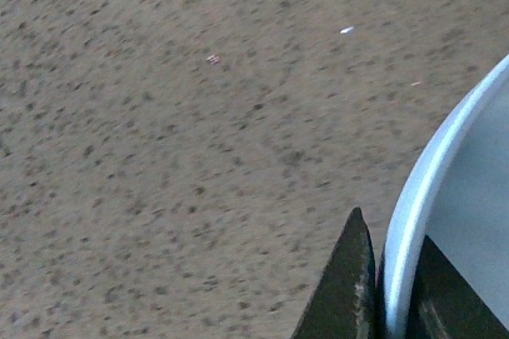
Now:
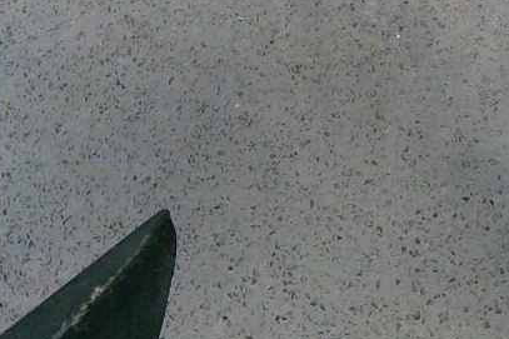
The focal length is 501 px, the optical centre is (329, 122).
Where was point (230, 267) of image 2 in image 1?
out of view
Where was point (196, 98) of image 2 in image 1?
[131, 187]
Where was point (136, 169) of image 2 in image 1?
[22, 301]
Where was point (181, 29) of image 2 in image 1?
[117, 61]
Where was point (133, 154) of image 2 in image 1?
[18, 274]
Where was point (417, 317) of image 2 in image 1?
out of view
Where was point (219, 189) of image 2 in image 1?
out of view
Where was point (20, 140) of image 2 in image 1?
out of view
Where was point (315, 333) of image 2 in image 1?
out of view
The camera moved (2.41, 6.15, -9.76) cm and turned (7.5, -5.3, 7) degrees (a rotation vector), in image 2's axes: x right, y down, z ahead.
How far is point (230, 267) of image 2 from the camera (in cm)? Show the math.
In image 1: out of view, so can't triangulate
Estimated depth ≈ 22.7 cm
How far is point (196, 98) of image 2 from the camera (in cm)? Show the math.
In image 1: (131, 187)
Lens distortion: small
Without the rotation = (131, 187) rotated by (-7.5, 5.3, -7) degrees = (191, 273)
Shift in y = 273 - 98 = 175 px
Pixels from centre = 273 - 122 = 151 px
Depth = (focal length × move down - pixels from centre × move ahead) / shift = (501 × 6.15 - 151 × (-9.76)) / 175 = (3081.15 - (-1473.76)) / 175 = 4554.91 / 175 = 26.0 cm
